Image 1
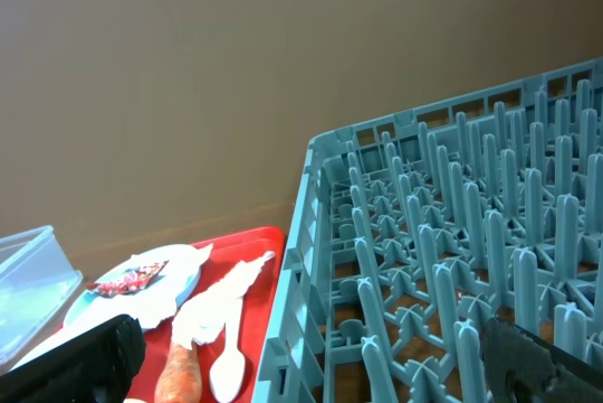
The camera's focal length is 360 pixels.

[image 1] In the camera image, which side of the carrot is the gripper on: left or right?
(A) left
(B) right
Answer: (B) right
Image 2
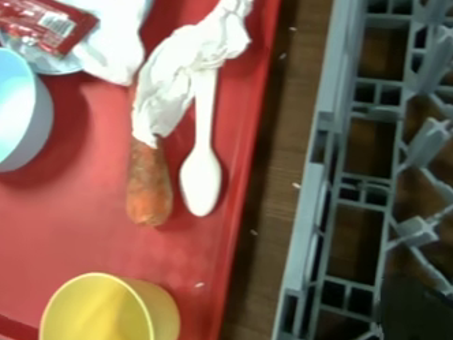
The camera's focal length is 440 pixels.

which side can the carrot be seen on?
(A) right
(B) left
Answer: (B) left
